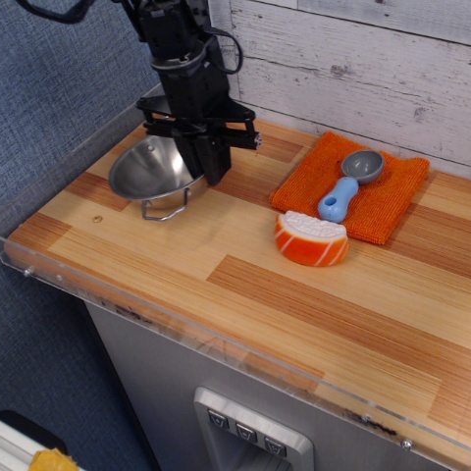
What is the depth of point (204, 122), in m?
0.442
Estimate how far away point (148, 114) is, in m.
0.472
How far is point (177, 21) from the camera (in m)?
0.392
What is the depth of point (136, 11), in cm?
40.5
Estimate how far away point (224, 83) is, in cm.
45.8
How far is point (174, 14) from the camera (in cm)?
38.9
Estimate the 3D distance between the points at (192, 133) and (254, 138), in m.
0.053
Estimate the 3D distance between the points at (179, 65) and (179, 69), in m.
0.005
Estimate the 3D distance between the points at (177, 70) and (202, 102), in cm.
3.5
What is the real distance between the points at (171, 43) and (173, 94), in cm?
4.1
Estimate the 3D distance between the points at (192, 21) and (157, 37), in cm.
2.7
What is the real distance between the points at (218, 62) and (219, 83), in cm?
1.6
